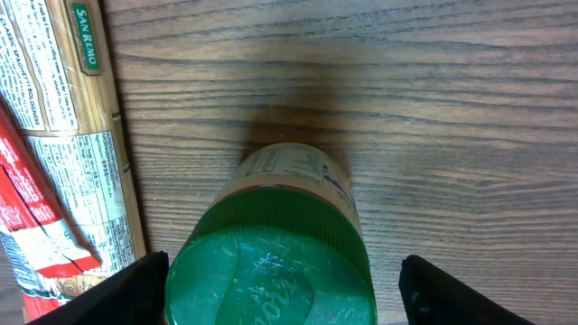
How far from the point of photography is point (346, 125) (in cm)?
15.1

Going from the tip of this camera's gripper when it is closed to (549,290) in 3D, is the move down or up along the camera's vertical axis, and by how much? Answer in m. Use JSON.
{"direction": "down", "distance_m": 0.040}

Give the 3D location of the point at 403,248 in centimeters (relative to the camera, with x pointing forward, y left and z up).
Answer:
(17.0, -6.8, -5.1)

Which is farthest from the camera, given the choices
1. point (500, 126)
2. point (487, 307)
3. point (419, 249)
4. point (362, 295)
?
point (419, 249)

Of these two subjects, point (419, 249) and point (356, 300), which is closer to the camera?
point (356, 300)

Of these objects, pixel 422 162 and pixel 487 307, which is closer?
pixel 487 307

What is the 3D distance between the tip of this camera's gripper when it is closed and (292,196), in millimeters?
23

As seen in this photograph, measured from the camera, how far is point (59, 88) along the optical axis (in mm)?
130

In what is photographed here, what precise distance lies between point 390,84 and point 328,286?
10.2 centimetres

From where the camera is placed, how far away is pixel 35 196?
0.138 meters

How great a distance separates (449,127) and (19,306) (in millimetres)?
321

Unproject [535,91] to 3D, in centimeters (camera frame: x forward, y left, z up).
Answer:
(13.6, -11.6, 3.3)

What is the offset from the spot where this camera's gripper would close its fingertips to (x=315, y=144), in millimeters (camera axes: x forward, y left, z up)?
(61, -16, 43)

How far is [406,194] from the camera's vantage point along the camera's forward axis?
0.522ft

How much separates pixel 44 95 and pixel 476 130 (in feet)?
0.668

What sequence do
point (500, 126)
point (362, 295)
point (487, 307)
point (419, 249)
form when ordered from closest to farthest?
point (487, 307) < point (362, 295) < point (500, 126) < point (419, 249)

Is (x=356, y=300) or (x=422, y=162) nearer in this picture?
(x=356, y=300)

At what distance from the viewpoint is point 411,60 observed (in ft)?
0.450

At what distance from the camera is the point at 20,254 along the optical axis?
0.539ft

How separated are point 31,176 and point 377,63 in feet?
0.565

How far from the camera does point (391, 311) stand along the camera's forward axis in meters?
0.186

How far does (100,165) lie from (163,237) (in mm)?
63

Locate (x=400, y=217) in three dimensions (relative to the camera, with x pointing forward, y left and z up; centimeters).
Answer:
(16.4, -6.4, -3.1)

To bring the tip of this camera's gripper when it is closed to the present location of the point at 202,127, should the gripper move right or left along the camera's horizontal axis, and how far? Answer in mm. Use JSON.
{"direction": "left", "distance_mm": 45}

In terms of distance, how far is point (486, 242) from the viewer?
0.536 ft

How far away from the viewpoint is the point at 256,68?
0.146m
